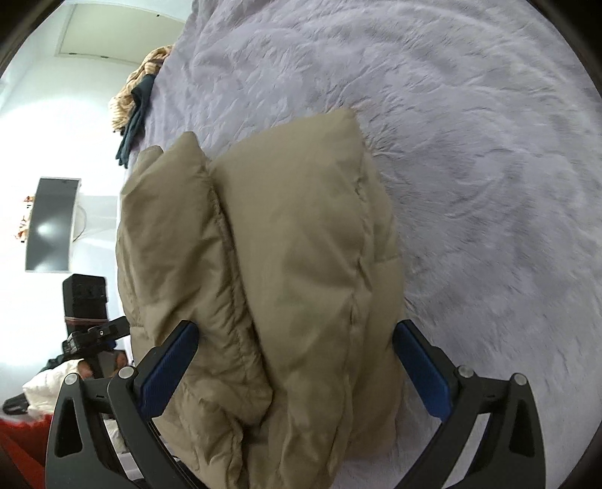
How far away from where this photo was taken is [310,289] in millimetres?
99

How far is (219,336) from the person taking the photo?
123 mm

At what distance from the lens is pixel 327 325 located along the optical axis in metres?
0.10

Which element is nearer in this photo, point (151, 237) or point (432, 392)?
point (432, 392)

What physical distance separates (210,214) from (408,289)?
0.434ft

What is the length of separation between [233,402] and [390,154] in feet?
0.63

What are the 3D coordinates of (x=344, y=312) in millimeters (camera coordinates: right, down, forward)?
(21, 24, 96)

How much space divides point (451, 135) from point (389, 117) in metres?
0.05

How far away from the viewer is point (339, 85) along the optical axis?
16.1 centimetres

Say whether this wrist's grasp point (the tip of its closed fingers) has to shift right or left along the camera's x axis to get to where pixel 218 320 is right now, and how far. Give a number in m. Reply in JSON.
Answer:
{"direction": "left", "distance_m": 0.044}

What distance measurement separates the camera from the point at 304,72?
0.18 m

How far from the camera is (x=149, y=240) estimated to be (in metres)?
0.12

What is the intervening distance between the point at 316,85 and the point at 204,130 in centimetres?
21.7

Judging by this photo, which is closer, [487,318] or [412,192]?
[487,318]

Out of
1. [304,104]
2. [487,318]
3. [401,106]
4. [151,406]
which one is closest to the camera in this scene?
[151,406]

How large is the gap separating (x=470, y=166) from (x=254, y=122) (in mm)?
222

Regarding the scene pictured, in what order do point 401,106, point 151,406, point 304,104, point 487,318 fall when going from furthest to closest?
point 304,104
point 401,106
point 487,318
point 151,406

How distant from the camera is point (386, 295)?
0.364 feet

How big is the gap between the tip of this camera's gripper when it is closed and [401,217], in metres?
0.09

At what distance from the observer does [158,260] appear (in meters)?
0.12

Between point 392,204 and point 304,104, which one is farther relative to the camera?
point 304,104

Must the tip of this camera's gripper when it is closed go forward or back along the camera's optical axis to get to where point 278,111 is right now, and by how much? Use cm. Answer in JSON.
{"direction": "forward", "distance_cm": 7.5}

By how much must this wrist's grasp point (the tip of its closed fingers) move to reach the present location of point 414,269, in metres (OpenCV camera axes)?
(0.074, -0.029, 0.001)

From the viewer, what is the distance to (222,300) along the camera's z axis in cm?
12.5

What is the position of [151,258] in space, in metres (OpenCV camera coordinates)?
(-0.088, 0.001, 0.123)

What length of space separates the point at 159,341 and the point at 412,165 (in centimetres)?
20.1

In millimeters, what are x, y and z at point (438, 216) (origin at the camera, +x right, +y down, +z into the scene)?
(87, -25, 118)
